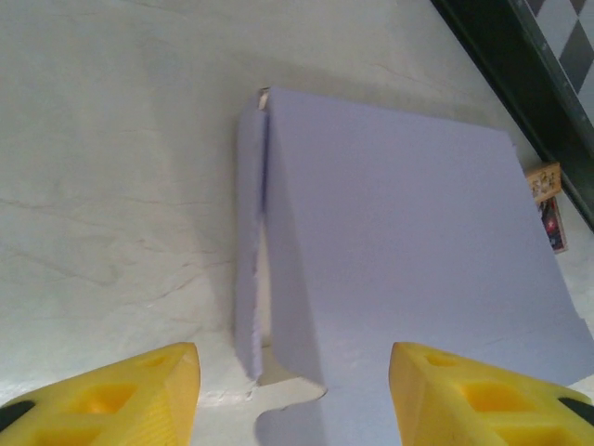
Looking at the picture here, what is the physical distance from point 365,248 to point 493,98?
0.220m

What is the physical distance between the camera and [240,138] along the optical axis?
18.9cm

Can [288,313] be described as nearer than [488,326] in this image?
Yes

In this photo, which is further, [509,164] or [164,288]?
[509,164]

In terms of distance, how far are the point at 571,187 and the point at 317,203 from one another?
33.3 cm

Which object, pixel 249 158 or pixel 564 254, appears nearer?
pixel 249 158

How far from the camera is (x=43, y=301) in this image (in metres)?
0.159

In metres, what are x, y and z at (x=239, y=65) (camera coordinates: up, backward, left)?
(0.083, -0.191, 0.027)

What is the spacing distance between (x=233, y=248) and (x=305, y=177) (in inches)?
2.50

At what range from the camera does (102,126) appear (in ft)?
0.535

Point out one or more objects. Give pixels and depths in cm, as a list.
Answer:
- box [399,251]: 17.1 cm

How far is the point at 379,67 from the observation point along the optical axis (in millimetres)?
235

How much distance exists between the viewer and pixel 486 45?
0.266m

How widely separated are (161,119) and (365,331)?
13.4 centimetres

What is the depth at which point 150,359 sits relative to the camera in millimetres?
80

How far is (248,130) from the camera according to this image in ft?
0.585

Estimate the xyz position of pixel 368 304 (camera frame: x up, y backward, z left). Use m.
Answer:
(-0.034, -0.153, -0.032)

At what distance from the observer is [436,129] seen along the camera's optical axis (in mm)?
218
